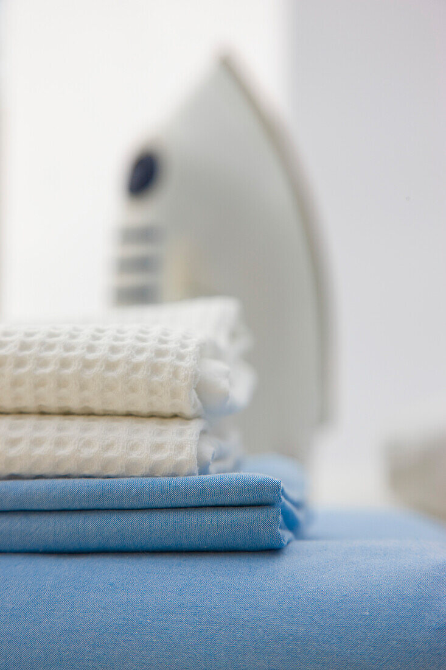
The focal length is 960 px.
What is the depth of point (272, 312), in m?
0.587
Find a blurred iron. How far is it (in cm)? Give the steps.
Position in the image: (234, 249)
Edge pixels: (184, 105), (305, 460)
Size in pixels = sqrt((305 - 184)^2 + (460 - 105)^2) = 375 px
True size ≈ 24.0 cm
Distance = focal length * true size / size in pixels = 960 * 24.0 / 375 = 61.4 cm
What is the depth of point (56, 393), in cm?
33.6
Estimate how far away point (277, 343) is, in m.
0.581
